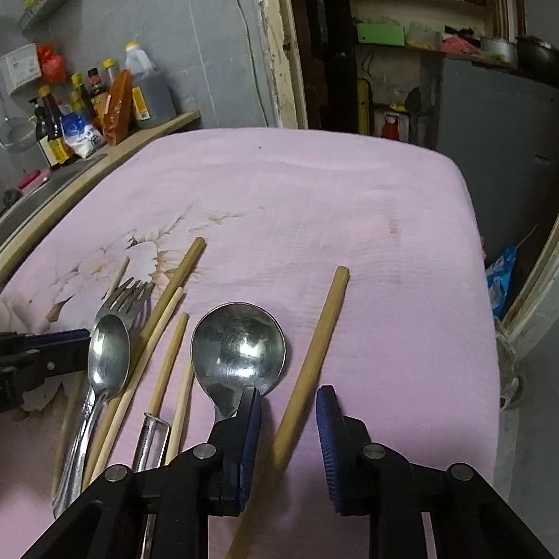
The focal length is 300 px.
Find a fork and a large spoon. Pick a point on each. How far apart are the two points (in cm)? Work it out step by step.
Fork: at (128, 299), depth ≈ 17.6 cm
Large spoon: at (237, 342), depth ≈ 12.8 cm
Gap in the image plane ≈ 8.6 cm
Depth gap = 17.6 - 12.8 = 4.8 cm
Distance = √(gap in the image plane² + depth gap²) = √(8.6² + 4.8²) = 9.8 cm
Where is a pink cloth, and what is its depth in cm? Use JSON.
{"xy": [285, 208], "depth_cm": 22.1}
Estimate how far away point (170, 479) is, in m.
0.064
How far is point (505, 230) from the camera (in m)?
0.829
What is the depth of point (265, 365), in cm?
12.7
